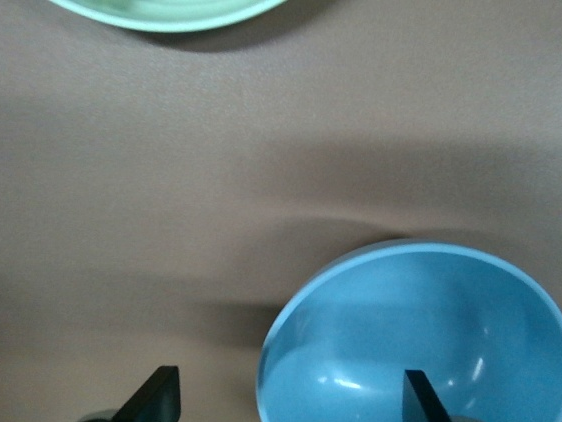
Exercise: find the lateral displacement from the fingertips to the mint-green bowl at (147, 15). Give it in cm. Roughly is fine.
I'd say 6 cm left.
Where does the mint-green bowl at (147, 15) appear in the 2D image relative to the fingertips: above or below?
In the 2D image, the mint-green bowl at (147, 15) is above the fingertips.
